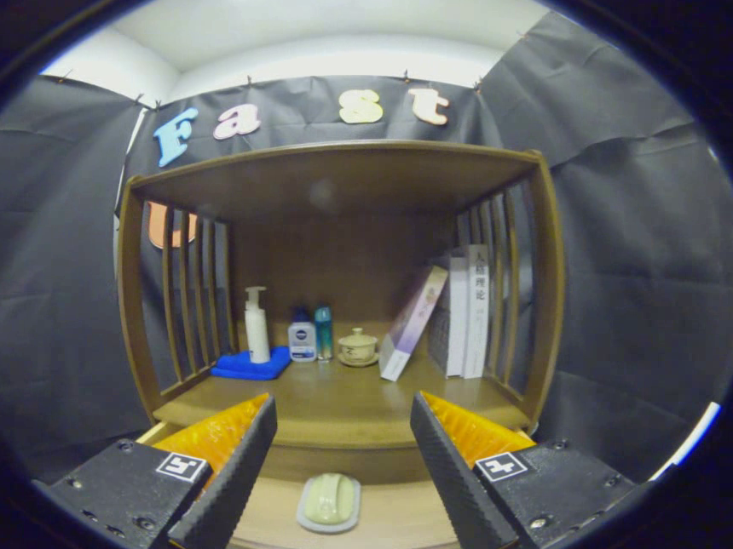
Does the camera see the countertop at pixel 346,405 from a shorter distance than the blue cloth at pixel 249,370? (yes/no)
=> yes
How far away from the viewer does pixel 158,124 sit? Tell me briefly.
=> Close to 916 mm.
I want to know how far the countertop at pixel 346,405 is from the white pump bottle at pixel 256,324. Tell me briefly.
=> That's roughly 276 mm.
How much is the distance from the lidded ceramic cup at pixel 357,347 to the blue cloth at pixel 249,370? Tell me briefly.
=> Estimated: 219 mm.
Give me the depth of the lidded ceramic cup at pixel 357,347. Tell me briefly.
=> 524 mm, roughly.
How far away does pixel 297,397 sit from the point where this was shot? Tell me briefly.
=> Roughly 386 mm from the viewpoint.
